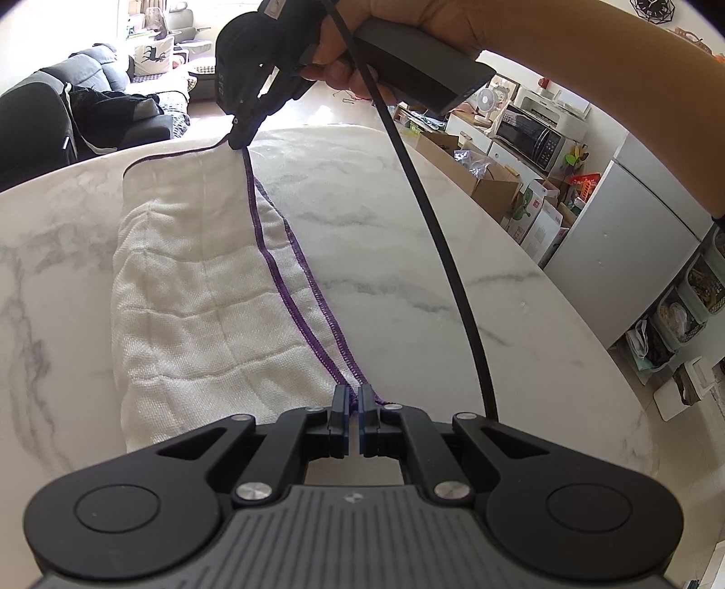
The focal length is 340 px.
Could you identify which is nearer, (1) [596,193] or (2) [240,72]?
(2) [240,72]

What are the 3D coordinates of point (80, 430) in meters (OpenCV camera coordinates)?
(-0.156, 0.068, 0.137)

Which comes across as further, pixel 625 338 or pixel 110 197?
pixel 625 338

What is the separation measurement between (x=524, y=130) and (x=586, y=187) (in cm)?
51.4

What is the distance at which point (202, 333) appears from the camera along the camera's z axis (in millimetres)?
194

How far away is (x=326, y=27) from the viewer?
5.69 inches

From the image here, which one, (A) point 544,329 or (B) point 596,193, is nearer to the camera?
(A) point 544,329

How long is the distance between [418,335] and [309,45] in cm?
21.5

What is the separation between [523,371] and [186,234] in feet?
0.927

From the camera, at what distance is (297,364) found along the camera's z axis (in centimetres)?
19.3

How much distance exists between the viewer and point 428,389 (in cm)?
20.5

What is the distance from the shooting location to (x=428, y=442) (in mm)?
82

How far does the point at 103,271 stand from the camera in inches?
8.25

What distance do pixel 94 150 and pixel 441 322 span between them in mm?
1122

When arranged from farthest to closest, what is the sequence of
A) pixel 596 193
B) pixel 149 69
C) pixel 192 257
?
pixel 149 69 > pixel 596 193 > pixel 192 257

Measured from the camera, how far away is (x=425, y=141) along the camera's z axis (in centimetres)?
171.9

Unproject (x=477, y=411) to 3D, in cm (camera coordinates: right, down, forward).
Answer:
(8.0, 6.4, 20.0)

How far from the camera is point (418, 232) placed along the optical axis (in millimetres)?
312

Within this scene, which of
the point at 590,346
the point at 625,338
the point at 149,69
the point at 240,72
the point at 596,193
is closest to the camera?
the point at 240,72

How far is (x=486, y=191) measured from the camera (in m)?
1.579

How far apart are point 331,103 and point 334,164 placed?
3.133 metres

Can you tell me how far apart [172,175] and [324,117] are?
9.134 feet

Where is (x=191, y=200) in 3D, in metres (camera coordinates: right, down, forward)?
(-0.141, -0.097, 0.260)
